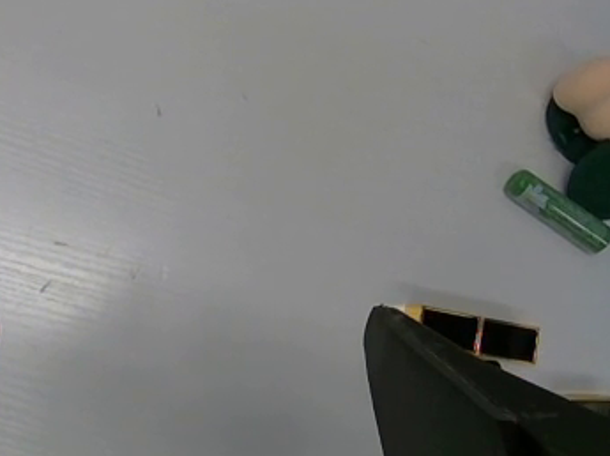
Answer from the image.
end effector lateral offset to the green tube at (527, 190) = Right by 0.199 m
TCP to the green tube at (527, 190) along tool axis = 0.207 m
